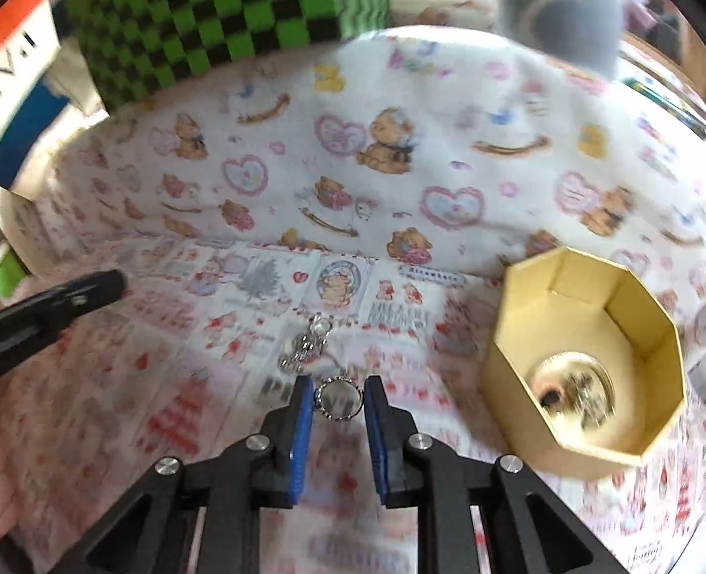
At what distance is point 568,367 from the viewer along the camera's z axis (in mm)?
134

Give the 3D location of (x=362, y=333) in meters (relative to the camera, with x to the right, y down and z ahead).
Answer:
(0.005, 0.026, 0.167)

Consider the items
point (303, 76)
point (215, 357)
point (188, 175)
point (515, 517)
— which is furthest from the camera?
point (188, 175)

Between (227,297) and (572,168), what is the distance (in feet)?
0.731

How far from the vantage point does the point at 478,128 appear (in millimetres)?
121

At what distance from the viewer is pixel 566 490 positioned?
93 millimetres

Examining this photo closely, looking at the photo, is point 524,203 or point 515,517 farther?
point 524,203

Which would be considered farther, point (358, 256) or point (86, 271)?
point (86, 271)

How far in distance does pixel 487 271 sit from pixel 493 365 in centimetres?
8.2

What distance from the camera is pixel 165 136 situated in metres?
0.164

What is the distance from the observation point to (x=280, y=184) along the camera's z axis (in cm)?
18.3

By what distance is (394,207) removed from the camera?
17.2cm

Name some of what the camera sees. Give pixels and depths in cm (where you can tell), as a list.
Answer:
- silver beaded ring (338, 399)
- silver chain (305, 343)
- gold box (587, 355): 13.8 cm

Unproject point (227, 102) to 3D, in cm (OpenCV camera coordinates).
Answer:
(-7.1, -10.9, 14.0)

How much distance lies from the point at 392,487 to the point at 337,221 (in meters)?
0.163

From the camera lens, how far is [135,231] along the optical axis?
0.263m

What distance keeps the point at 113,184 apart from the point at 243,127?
178 mm

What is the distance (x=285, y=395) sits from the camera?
0.145 metres
